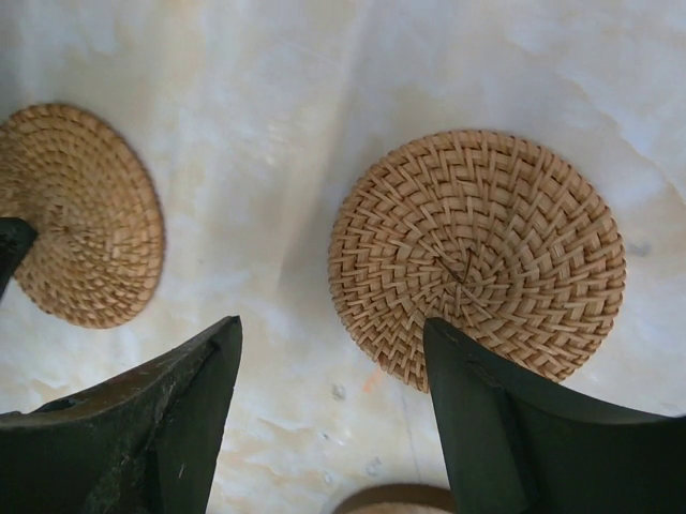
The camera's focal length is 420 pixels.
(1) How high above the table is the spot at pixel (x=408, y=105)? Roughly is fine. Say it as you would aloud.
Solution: zero millimetres
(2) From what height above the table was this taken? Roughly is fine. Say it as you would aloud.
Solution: one hundred forty-eight millimetres
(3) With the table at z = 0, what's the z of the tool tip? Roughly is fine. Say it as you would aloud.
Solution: nineteen millimetres
